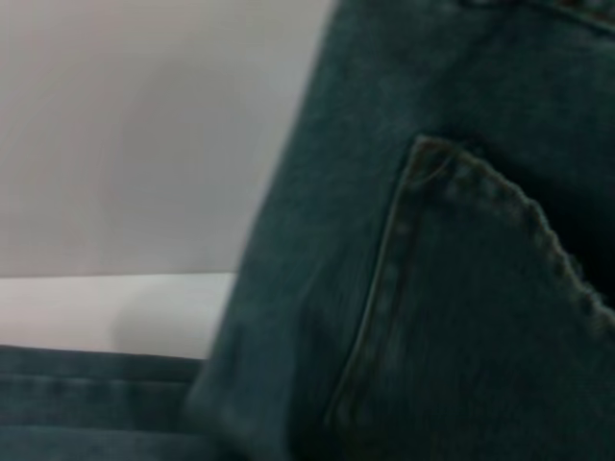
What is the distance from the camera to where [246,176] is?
343mm

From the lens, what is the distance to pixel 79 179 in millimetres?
300

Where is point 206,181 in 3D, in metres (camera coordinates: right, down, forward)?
(-0.054, -0.030, 0.334)

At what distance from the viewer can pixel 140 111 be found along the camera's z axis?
0.286m

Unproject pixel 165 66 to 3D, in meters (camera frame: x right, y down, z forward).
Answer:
(-0.063, -0.078, 0.275)

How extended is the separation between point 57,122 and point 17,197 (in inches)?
1.93

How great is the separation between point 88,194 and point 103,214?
17 millimetres

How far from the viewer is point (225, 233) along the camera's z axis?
0.370 metres

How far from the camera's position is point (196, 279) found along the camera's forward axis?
0.370 meters

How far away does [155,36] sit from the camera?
0.862 ft

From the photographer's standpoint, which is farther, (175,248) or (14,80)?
(175,248)

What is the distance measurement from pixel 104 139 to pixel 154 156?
0.028 m

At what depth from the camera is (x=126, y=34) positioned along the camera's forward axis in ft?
0.845

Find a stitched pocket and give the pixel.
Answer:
(462, 287)

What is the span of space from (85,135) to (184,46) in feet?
0.213

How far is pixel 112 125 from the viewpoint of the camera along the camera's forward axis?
0.938ft

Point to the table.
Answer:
(97, 307)
